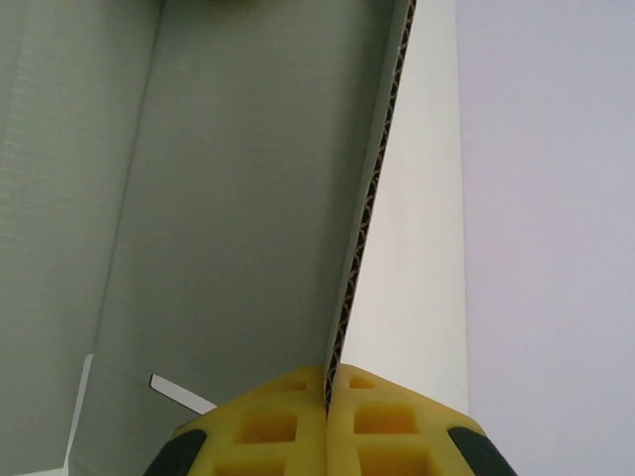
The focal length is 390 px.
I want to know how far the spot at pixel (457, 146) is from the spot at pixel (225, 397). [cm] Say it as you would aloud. fifty-one centimetres
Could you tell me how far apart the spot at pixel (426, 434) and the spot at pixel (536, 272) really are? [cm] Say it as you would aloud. fifty centimetres
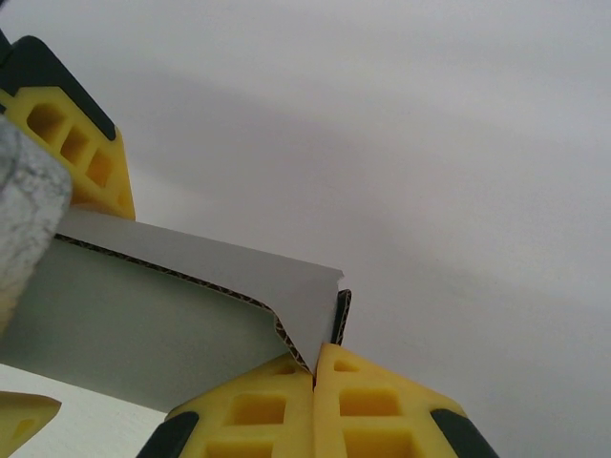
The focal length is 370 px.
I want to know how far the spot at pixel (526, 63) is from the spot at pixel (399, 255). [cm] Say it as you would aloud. nineteen centimetres
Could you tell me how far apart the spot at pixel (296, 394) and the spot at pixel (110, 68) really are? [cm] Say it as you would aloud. thirty-five centimetres
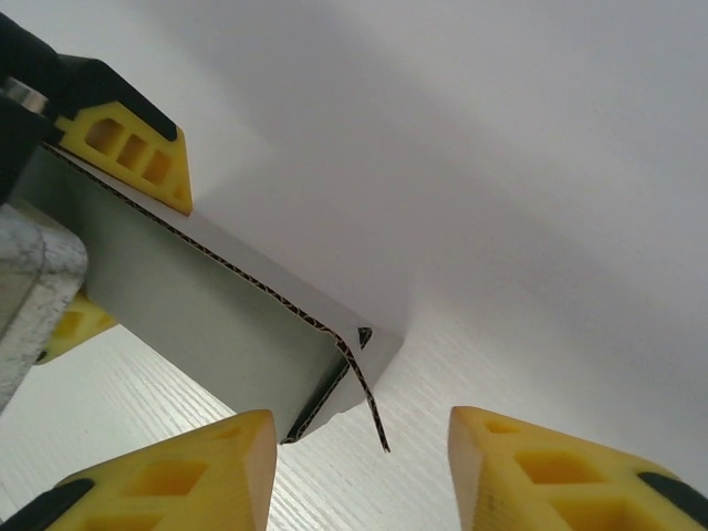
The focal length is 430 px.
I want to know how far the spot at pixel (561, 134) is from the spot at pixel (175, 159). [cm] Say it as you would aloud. twenty centimetres
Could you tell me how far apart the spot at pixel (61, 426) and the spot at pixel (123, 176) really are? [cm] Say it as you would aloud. twenty centimetres
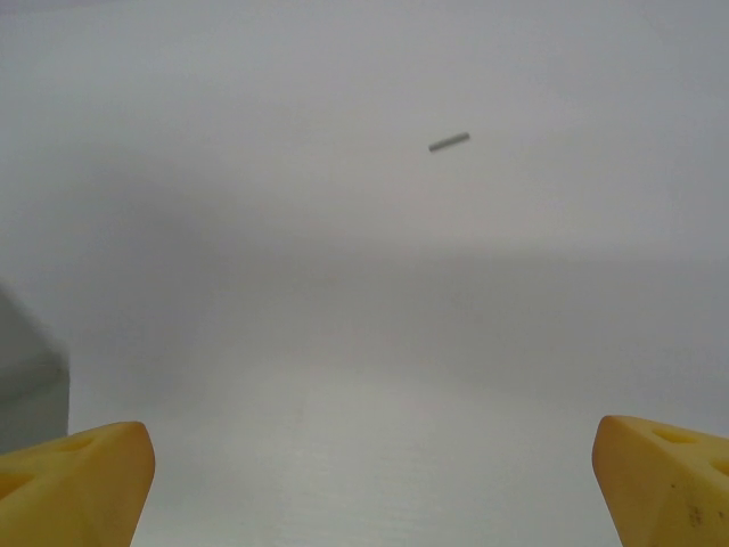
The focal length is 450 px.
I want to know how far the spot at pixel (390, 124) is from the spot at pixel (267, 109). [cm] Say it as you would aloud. thirteen centimetres
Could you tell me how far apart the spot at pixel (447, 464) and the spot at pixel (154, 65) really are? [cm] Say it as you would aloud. fifty-three centimetres
